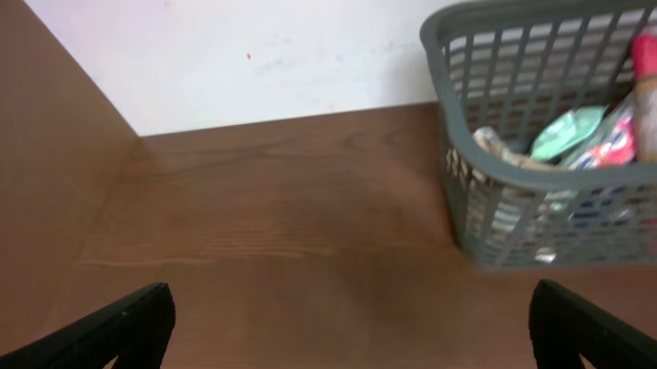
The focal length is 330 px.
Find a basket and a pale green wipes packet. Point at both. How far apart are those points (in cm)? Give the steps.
Basket: at (528, 57), depth: about 46.2 cm
Pale green wipes packet: at (576, 124), depth: about 48.6 cm
Difference in the image plane: about 12.3 cm
Depth difference = 48.6 - 46.2 = 2.4 cm
Straight-line distance = sqrt(difference in the image plane^2 + depth difference^2) = sqrt(12.3^2 + 2.4^2) = 12.5 cm
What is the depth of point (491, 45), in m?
0.445
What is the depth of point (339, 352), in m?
0.455
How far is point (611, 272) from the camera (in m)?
0.462
